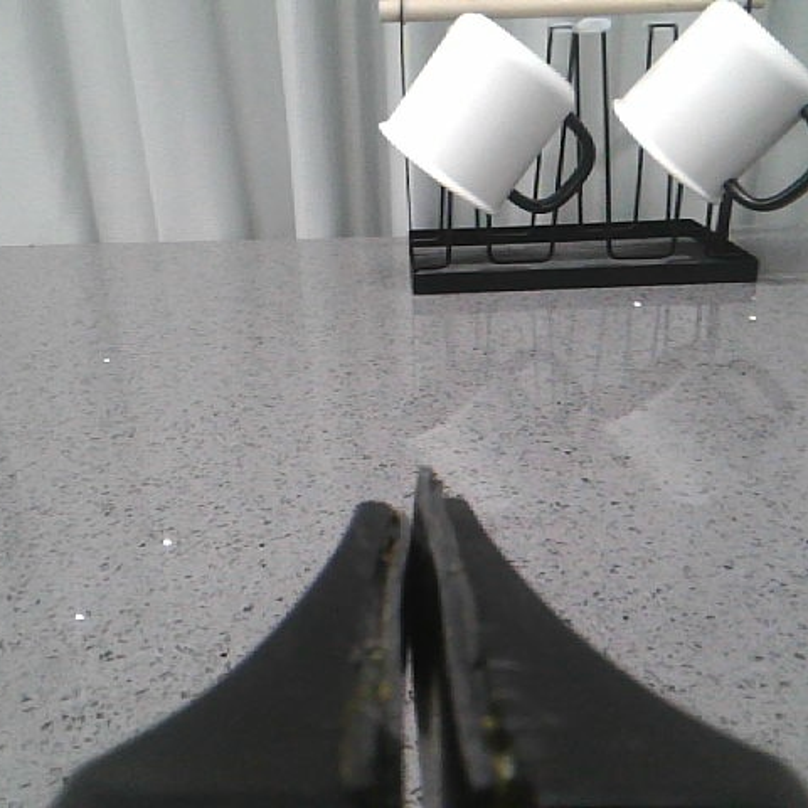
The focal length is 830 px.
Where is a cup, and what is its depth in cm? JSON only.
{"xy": [482, 108], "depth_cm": 47.7}
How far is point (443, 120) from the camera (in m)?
0.482
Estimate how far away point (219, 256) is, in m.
0.660
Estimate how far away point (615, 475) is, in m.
0.323
